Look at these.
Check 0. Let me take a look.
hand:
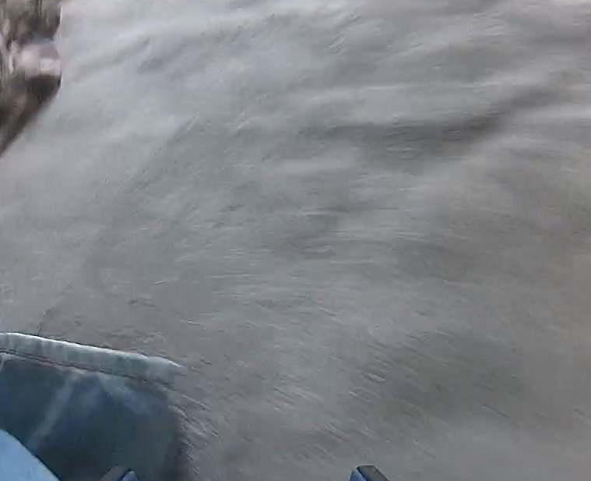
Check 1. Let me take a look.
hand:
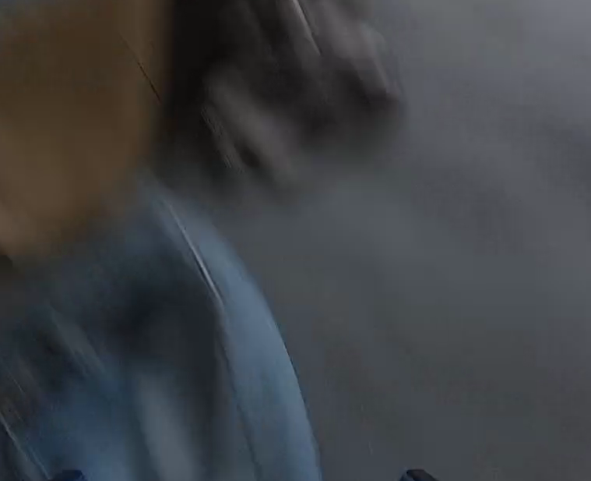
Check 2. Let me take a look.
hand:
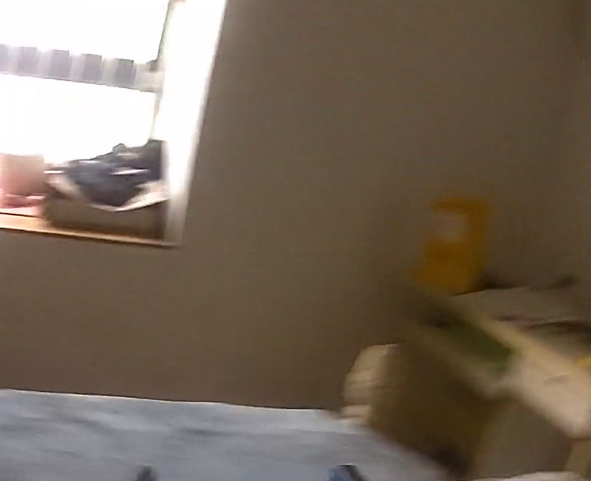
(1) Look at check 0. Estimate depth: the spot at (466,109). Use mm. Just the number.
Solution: 295
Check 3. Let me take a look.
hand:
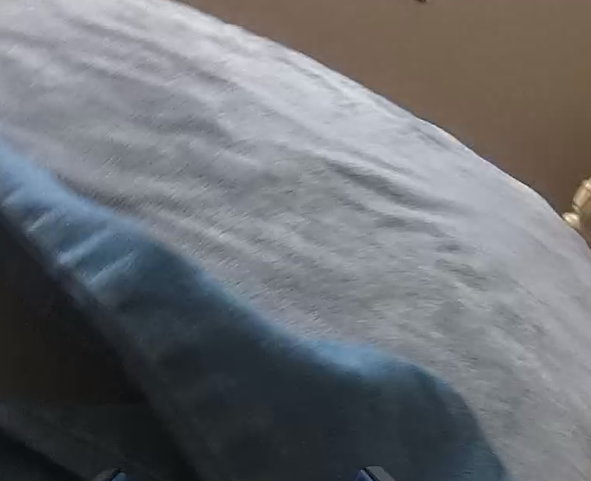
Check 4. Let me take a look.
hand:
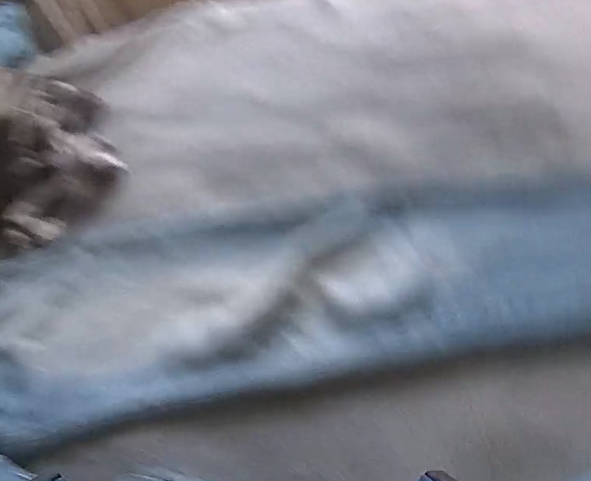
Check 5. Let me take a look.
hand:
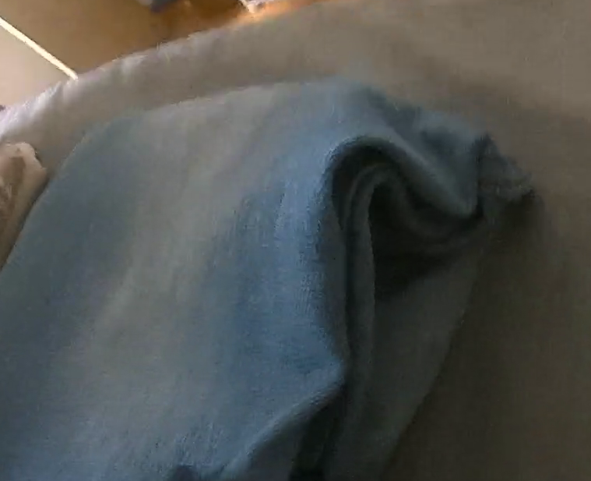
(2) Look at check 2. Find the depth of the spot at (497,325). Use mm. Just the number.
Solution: 1357
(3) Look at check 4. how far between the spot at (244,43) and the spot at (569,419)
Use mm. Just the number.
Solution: 616
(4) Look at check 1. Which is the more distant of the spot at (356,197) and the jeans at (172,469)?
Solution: spot at (356,197)
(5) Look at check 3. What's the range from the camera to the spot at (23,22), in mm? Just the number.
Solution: 485
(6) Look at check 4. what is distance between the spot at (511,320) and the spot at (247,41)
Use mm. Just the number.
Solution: 546
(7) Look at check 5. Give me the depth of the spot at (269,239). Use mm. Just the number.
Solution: 152
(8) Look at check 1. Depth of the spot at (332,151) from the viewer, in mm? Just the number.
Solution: 417
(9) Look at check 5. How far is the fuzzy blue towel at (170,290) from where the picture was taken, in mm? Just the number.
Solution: 172
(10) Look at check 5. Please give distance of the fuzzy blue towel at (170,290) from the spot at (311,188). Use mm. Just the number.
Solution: 58
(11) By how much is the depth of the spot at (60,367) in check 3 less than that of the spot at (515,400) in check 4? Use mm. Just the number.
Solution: 89
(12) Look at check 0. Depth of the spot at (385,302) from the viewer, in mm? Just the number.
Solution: 241
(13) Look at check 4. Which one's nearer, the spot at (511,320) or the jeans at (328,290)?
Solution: spot at (511,320)
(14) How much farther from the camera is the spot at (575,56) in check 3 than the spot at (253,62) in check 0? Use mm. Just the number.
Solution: 979
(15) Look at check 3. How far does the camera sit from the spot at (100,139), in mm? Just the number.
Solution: 374
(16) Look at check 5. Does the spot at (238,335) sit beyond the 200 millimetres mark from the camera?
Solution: Nope
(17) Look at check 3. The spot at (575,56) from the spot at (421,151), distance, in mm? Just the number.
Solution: 999
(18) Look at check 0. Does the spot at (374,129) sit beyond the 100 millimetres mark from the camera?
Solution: Yep
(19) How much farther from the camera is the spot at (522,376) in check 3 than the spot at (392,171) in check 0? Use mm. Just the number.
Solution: 115
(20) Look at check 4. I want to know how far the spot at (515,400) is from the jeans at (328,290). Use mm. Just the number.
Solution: 150
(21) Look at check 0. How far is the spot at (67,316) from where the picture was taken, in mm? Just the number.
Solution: 309
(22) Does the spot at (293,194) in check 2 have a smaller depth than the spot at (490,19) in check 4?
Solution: Nope
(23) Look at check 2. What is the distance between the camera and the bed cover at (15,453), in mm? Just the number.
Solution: 681
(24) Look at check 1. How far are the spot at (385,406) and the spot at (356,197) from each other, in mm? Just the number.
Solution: 148
